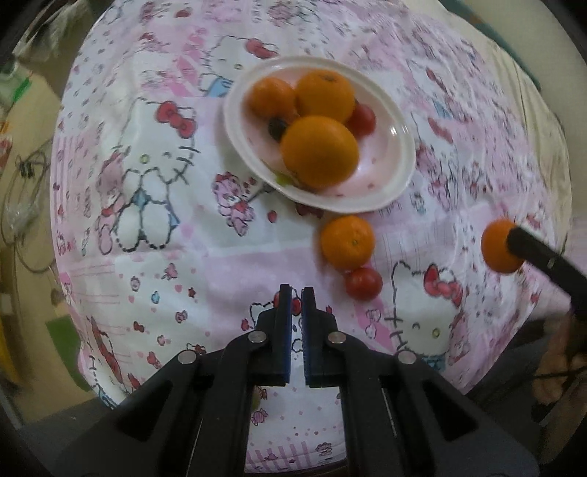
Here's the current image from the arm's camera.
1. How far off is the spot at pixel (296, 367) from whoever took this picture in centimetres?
15.4 cm or so.
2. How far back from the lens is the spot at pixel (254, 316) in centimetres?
The spot at pixel (254, 316) sits about 15.9 cm away.
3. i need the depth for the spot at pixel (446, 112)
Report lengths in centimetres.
Roughly 26.9 cm from the viewpoint.
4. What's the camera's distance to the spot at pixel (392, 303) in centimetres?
Roughly 18.6 cm from the viewpoint.
